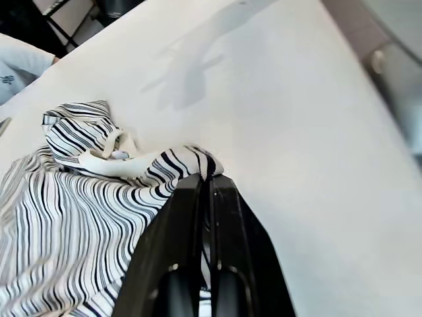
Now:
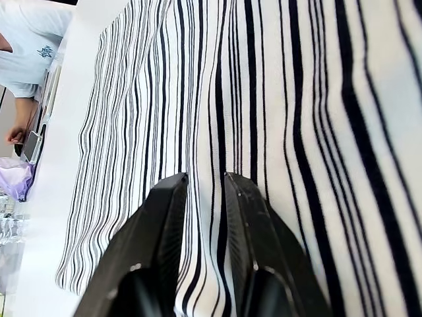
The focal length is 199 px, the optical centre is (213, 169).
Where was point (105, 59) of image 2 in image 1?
hidden
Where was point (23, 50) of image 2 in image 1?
out of view
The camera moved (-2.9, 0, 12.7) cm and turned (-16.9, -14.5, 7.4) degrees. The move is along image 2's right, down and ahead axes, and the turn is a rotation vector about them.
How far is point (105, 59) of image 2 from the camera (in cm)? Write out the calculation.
Same point in image 1: hidden, so can't triangulate
Depth ≈ 29.5 cm
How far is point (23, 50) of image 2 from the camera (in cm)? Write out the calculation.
Same point in image 1: out of view, so can't triangulate
Depth ≈ 78.3 cm
